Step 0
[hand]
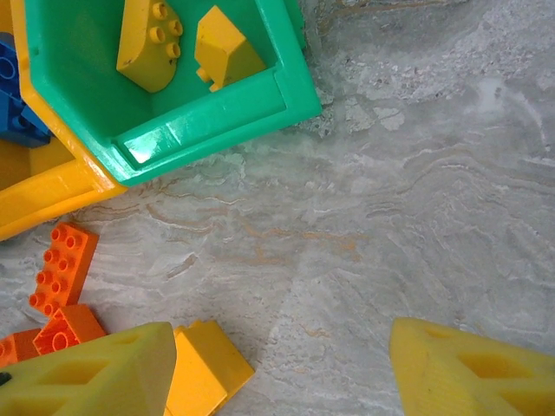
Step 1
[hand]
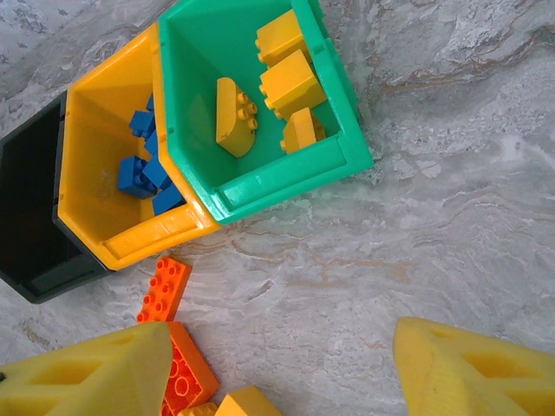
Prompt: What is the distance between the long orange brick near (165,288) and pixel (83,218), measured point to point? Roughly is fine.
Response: 4in

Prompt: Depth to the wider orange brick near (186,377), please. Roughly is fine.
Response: 10in

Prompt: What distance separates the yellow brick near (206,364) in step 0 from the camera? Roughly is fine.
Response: 6in

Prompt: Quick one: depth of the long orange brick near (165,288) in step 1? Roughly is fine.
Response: 11in

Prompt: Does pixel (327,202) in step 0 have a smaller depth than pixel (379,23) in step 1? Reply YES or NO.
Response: YES

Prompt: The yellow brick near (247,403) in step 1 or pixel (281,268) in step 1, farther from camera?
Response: pixel (281,268) in step 1

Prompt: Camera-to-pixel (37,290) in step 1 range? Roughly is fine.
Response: 13in

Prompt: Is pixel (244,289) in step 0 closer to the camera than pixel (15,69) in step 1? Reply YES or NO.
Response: YES

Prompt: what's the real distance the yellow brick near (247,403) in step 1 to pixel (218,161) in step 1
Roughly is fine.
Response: 7in

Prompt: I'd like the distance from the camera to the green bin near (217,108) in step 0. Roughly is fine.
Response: 7in

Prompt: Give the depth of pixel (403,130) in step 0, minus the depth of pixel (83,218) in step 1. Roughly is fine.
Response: -4in

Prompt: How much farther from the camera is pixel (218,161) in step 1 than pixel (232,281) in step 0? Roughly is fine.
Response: 3in

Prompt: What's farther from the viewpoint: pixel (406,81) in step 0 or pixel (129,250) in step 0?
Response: pixel (129,250) in step 0

